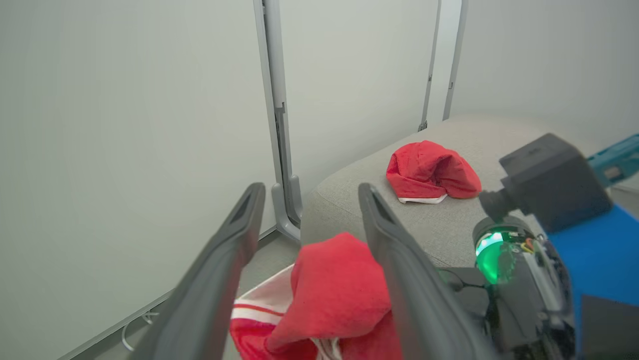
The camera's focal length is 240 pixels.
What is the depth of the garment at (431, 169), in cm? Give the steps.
Physical span ≈ 12.2 cm
Edges: (427, 141), (437, 203)
Span in the image = √((437 − 427)² + (203 − 141)²) = 63 px
Depth = focal length × physical span ÷ span in the image = 240 × 12.2 ÷ 63 = 46.5 cm
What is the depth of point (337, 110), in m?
0.929
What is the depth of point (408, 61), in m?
1.179
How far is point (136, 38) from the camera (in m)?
0.453
